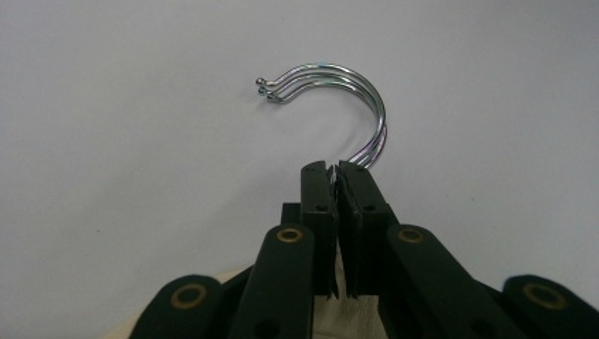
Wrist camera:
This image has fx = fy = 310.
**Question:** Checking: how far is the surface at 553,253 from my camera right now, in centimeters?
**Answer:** 11.1 cm

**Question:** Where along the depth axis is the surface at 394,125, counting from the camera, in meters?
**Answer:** 0.131 m

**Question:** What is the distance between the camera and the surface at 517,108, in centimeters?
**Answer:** 13.6 cm

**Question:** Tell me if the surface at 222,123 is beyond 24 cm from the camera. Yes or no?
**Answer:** no

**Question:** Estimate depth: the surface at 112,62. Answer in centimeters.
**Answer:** 14.1 cm

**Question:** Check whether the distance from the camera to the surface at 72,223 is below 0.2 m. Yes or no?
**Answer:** yes

